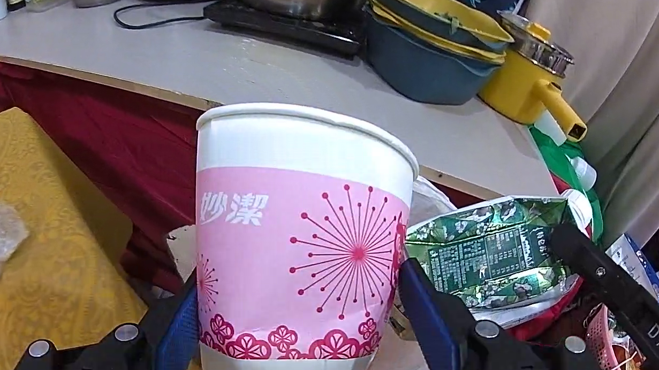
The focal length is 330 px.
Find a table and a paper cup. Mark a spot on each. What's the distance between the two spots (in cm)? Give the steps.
Table: at (36, 179), depth ≈ 26.9 cm
Paper cup: at (303, 259), depth ≈ 8.9 cm
Difference across the image ≈ 29.0 cm
Depth difference = 26.9 - 8.9 = 18.0 cm
Straight-line distance = √(difference across the image² + depth difference²) = √(29.0² + 18.0²) = 34.1 cm
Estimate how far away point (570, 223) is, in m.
0.134
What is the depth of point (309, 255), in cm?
9.0
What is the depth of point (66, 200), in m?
0.267
